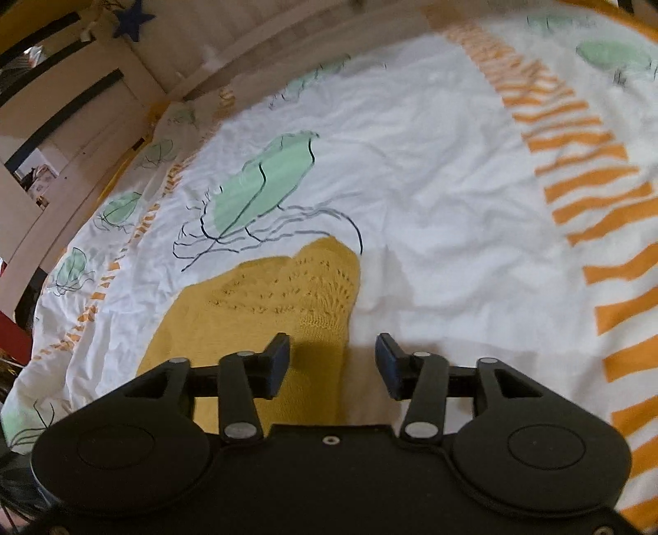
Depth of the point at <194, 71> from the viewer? 41.2 inches
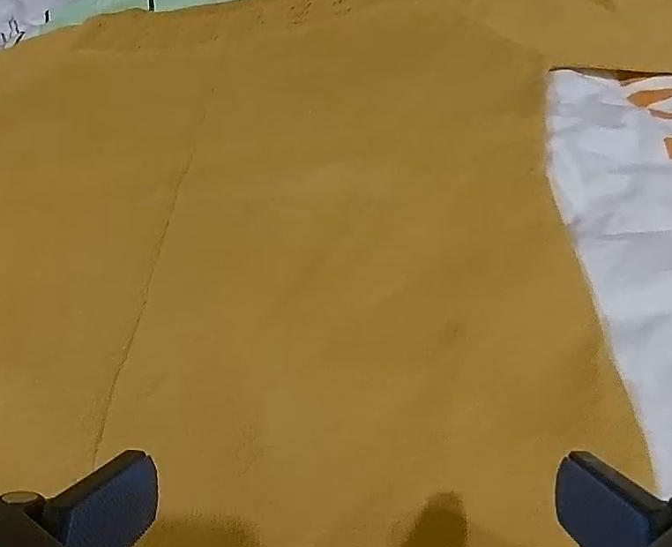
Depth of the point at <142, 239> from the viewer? 11.6 inches
